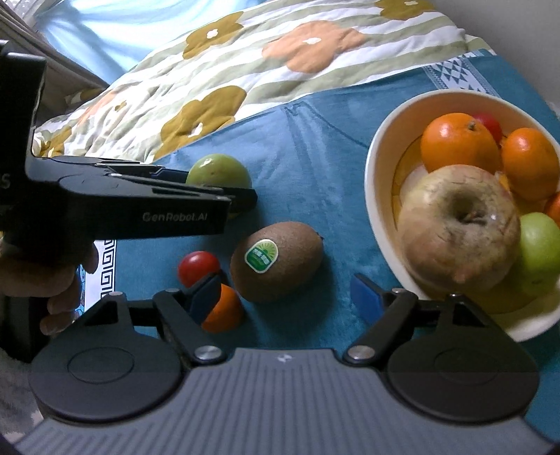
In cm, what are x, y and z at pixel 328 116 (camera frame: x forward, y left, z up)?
(24.2, -4.4, 9.6)

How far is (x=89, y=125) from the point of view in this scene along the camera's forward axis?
31.48 inches

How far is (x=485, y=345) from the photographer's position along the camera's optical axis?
4.8 cm

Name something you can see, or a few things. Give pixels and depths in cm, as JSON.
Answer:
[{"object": "cream bowl", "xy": [375, 210], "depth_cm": 15.4}, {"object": "large yellowish apple", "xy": [459, 228], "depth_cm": 10.4}, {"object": "green sticker", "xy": [261, 257], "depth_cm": 16.0}, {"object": "small orange", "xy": [224, 310], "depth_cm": 16.7}, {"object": "cherry tomato", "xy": [198, 268], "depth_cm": 18.5}]

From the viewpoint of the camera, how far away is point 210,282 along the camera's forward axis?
11.8 cm

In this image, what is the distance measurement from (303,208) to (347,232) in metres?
0.041

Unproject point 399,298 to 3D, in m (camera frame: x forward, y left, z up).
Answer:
(0.086, -0.043, -0.031)

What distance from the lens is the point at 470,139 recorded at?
13.2 cm

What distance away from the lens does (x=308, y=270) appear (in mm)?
165

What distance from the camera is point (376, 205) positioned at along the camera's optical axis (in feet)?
0.512

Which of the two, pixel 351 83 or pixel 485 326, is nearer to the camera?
pixel 485 326

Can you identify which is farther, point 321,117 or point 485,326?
point 321,117

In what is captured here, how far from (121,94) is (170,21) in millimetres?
591

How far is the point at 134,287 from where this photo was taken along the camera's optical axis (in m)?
0.225

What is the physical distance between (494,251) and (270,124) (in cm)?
23.1

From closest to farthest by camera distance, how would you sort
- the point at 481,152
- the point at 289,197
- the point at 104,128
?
the point at 481,152, the point at 289,197, the point at 104,128

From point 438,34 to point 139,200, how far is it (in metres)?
0.789

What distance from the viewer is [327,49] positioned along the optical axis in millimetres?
597
